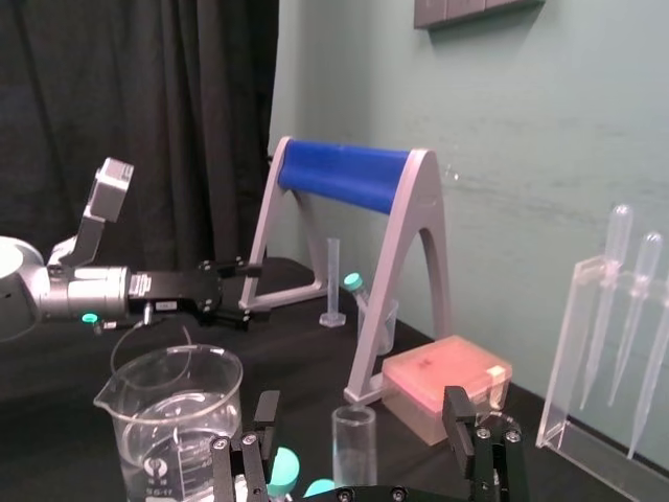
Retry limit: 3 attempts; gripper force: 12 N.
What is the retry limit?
The retry limit is 3 attempts.
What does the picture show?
A robot arm and gripper fingers are at a black-covered table holding clear labware, a box with a pinkish lid and a stand with a blue panel.
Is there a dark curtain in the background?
Yes, a black one.
Tell me how far into the scene the point at [442, 142] sits, measured from the camera.
33.8 in
What's the z-distance of the point at [384, 73] from the camera?
38.0 in
depth check: the test tube at [354, 442] vs the point at [216, 192], which is farther
The point at [216, 192]
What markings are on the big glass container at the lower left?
White printed lines and lettering.
